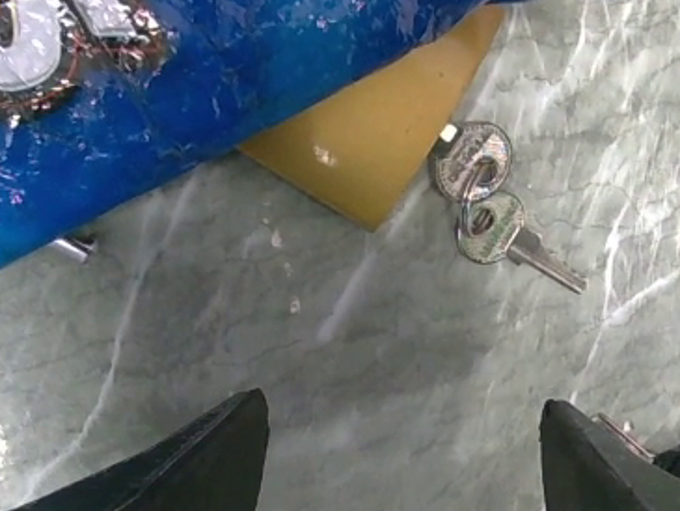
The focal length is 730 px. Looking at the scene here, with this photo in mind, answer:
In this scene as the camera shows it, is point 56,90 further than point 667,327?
No

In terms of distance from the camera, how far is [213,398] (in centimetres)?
17.1

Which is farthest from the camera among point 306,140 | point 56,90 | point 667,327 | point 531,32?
point 667,327

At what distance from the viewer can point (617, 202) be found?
0.20 meters

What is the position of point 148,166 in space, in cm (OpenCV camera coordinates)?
(-3.1, -1.4, 12.7)

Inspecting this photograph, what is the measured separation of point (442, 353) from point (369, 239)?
0.04 metres

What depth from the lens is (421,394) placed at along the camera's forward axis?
0.19 m

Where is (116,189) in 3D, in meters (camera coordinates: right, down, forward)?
(-0.036, -0.011, 0.127)

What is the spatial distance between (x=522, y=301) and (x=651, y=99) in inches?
2.56

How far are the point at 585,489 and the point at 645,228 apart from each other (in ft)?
0.39

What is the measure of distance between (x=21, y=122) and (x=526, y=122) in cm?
11.5

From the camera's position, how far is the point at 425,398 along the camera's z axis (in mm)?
188

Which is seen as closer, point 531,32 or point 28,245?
point 28,245

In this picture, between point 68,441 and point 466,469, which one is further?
point 466,469

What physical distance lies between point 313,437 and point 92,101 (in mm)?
96

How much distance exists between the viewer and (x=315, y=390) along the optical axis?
179 millimetres

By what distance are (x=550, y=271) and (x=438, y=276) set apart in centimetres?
3.3

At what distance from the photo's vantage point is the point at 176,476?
101 millimetres

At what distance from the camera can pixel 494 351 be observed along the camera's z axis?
0.19 meters

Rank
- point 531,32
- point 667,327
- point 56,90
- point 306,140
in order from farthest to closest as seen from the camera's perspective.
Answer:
point 667,327, point 531,32, point 306,140, point 56,90

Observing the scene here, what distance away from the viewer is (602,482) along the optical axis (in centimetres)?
9.3

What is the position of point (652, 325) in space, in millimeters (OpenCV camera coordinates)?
(93, 20, 206)

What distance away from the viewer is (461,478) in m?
0.20
